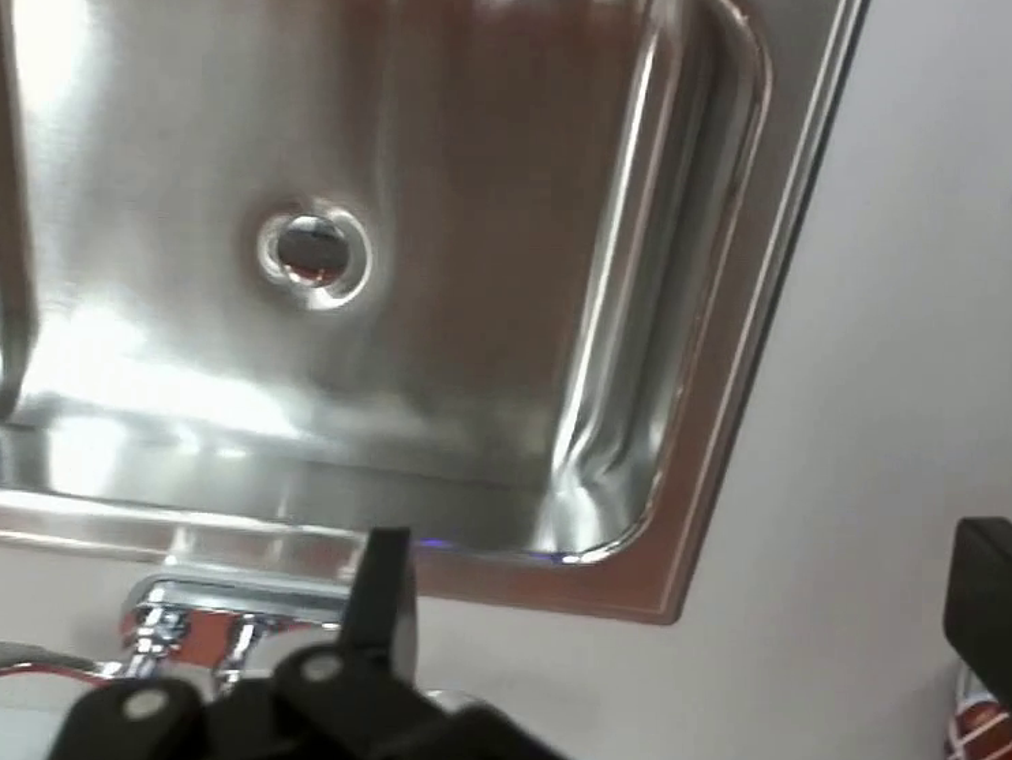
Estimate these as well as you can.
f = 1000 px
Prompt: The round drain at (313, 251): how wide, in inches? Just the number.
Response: 2.5

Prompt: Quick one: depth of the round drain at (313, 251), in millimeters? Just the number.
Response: 577

